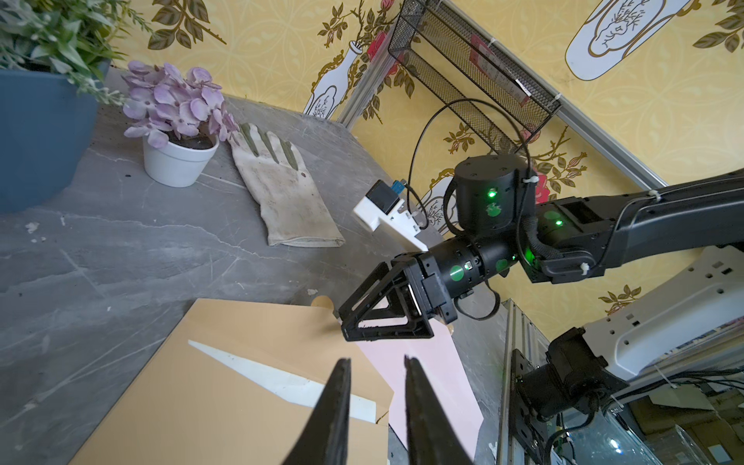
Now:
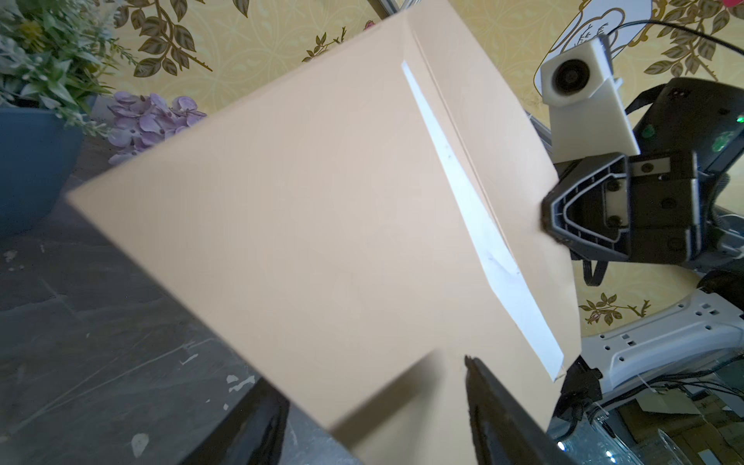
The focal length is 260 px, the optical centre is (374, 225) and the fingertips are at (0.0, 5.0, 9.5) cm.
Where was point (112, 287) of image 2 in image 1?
[131, 262]
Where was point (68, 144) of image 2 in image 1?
[82, 113]
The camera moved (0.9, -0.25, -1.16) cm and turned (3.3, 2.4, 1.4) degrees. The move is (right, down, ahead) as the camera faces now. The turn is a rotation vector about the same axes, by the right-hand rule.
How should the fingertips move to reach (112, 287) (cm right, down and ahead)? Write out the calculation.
In image 1: (131, 262)
Lens distortion: small
With the camera's turn undone = (131, 262) rotated by (-3.3, -2.4, -1.4) degrees = (108, 286)
Disparity in x = 108 - 112 = -4 px, too small to triangulate
Depth: about 22.2 cm
Right of the camera: about -22.5 cm
Down from the camera: about 5.0 cm
Offset = (right, down, depth) - fingertips = (-22.5, 5.0, 22.2) - (0.0, 5.0, 9.5) = (-22.5, 0.0, 12.7) cm
Between the fingers? no
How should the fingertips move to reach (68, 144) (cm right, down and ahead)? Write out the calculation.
In image 1: (82, 113)
Lens distortion: small, but non-square pixels can throw off triangulation
Depth: about 18.8 cm
Right of the camera: about -22.3 cm
Down from the camera: about -5.5 cm
Offset = (right, down, depth) - fingertips = (-22.3, -5.5, 18.8) - (0.0, 5.0, 9.5) = (-22.3, -10.5, 9.3) cm
Between the fingers? no
